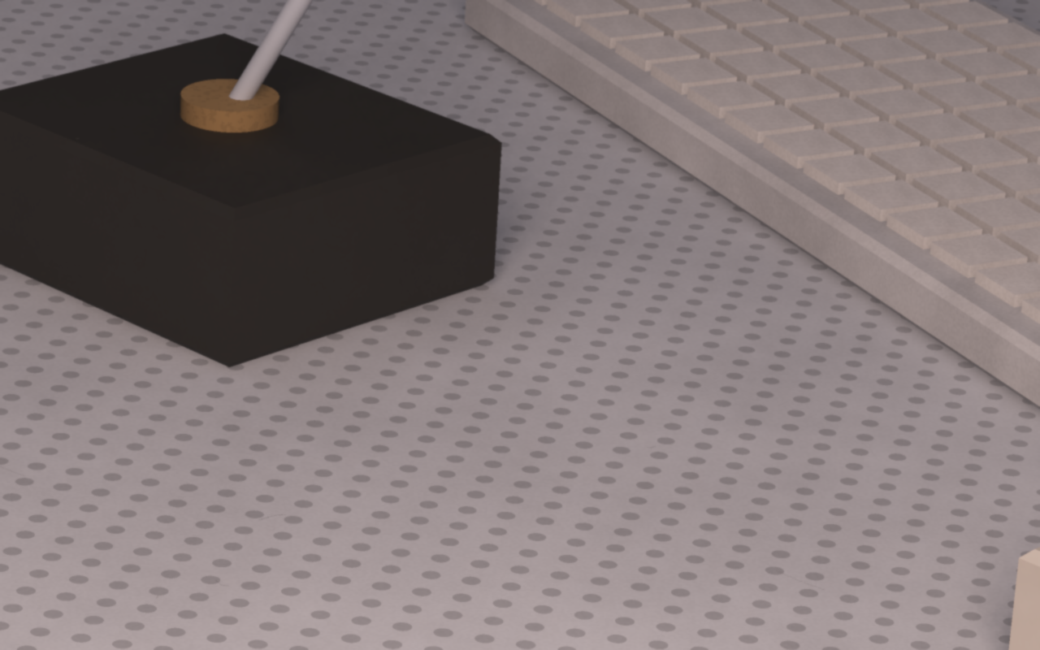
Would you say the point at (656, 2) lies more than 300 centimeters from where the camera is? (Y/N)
N.
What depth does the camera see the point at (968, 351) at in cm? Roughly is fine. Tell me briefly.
Roughly 98 centimeters from the viewpoint.
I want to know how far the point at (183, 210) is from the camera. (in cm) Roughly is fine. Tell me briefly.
Somewhere near 95 centimeters.
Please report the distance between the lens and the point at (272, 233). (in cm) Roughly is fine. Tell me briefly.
Close to 95 centimeters.
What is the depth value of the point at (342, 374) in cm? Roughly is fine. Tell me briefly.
Around 95 centimeters.
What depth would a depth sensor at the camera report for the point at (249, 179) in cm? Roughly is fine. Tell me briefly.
It's about 96 centimeters away.
